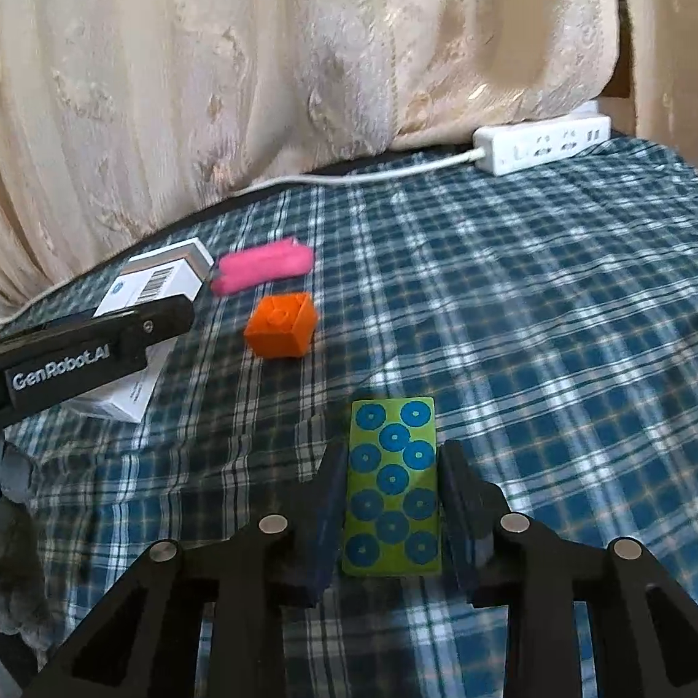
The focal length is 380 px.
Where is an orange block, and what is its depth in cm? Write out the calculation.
Pixel: (280, 325)
Opposite edges: (245, 326), (316, 324)
Apparent size = √((316 - 245)² + (326 - 324)²) = 71 px
Actual size ≈ 4.0 cm
Depth = focal length × actual size / apparent size = 380 × 4.0 / 71 = 21.4 cm
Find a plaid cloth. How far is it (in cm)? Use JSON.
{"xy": [549, 321], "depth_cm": 19.0}
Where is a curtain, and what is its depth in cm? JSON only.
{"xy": [334, 45], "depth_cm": 24.9}
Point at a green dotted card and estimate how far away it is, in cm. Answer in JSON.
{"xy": [394, 490], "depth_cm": 11.3}
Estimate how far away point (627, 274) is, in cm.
20.3
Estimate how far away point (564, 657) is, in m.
0.042
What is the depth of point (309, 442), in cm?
16.6
